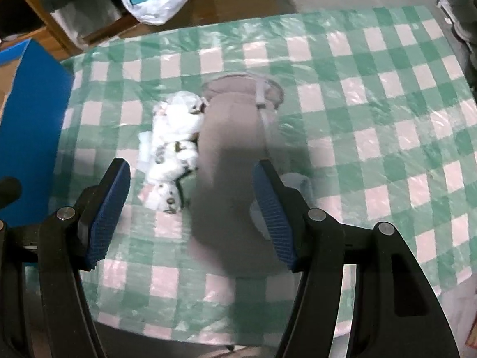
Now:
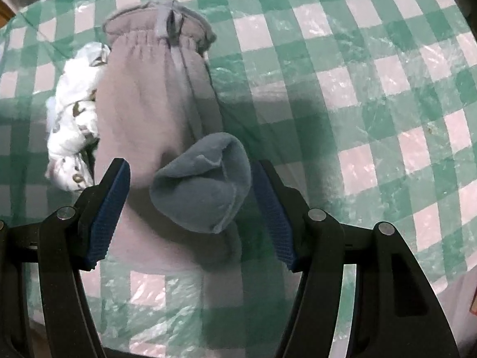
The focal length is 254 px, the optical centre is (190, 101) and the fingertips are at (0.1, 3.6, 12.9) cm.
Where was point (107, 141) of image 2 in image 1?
[209, 174]
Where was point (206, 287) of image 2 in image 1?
[267, 286]
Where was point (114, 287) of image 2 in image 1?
[190, 289]
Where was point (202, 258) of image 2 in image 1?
[270, 262]
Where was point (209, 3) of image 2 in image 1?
[278, 70]
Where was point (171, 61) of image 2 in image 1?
[260, 119]
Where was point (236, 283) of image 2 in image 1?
[289, 282]
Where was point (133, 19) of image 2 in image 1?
[234, 83]
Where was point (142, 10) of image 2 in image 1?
[242, 78]
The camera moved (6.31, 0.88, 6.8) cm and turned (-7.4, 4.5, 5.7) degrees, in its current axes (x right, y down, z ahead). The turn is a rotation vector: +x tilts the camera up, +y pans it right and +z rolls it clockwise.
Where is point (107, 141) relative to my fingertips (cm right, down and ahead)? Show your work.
In image 1: (209, 174)
Lens distortion: small
With the camera's turn undone = (209, 174) rotated by (7.4, -4.5, -5.7) degrees = (194, 138)
Disparity in x = 194 - 107 = 87 px
Pixels from centre = 194 - 190 = 4 px
Depth = (focal length · move right - pixels from centre · move ahead) / disparity = (254 · 6.31 - 4 · 6.8) / 87 = (1602.74 - 27.2) / 87 = 1575.54 / 87 = 18.1 cm
Right of the camera ≈ -6.2 cm
Down from the camera ≈ 3.0 cm
Offset = (right, down, depth) - fingertips = (-6.2, 3.0, 18.1) - (0.1, 3.6, 12.9) = (-6.3, -0.6, 5.2) cm
Would closing now pinch that exact spot? no
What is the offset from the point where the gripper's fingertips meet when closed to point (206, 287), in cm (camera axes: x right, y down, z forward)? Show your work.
In image 1: (267, 286)
Lens distortion: too large to triangulate
Depth by eye ≈ 14.7 cm
Right of the camera ≈ 1.1 cm
Down from the camera ≈ 13.4 cm
Offset = (right, down, depth) - fingertips = (1.1, 13.4, 14.7) - (0.1, 3.6, 12.9) = (1.0, 9.8, 1.8) cm
Would closing now pinch that exact spot? no
